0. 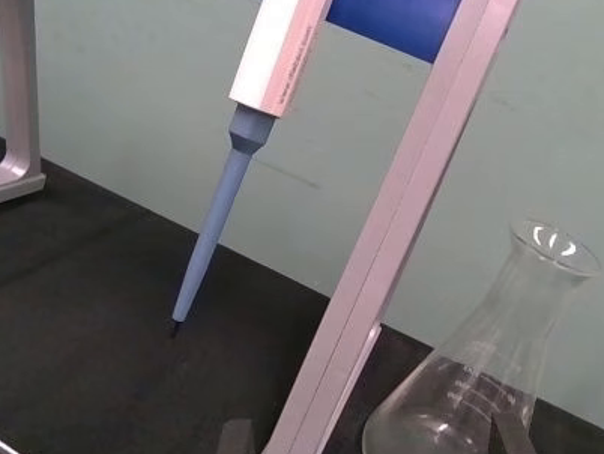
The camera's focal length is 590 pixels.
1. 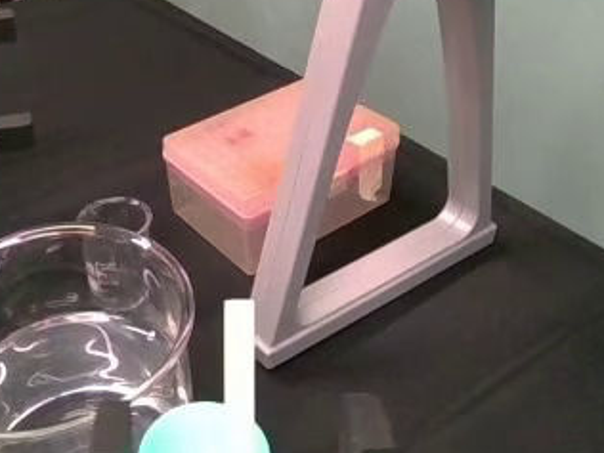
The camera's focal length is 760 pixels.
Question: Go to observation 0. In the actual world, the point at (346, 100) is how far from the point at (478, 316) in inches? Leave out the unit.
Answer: 17.4

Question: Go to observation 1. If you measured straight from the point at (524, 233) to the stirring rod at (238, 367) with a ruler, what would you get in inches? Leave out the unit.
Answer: 12.4

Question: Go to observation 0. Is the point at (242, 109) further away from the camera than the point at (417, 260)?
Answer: no

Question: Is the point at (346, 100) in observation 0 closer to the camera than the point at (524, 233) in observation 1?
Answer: no

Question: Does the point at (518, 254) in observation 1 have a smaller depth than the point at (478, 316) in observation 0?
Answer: no

